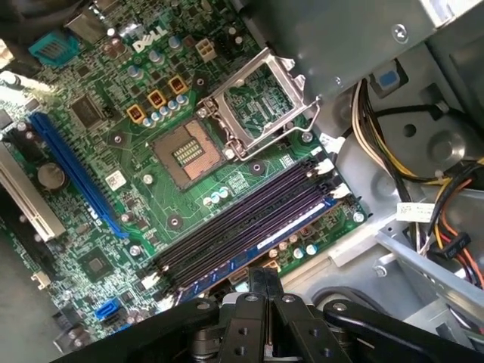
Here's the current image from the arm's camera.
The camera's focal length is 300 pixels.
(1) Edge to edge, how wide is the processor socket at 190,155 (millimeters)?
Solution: 40 mm
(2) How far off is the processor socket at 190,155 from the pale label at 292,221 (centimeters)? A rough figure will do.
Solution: 9 cm
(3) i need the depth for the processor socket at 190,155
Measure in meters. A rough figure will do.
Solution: 0.22 m
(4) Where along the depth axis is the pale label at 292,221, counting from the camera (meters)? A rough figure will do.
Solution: 0.21 m
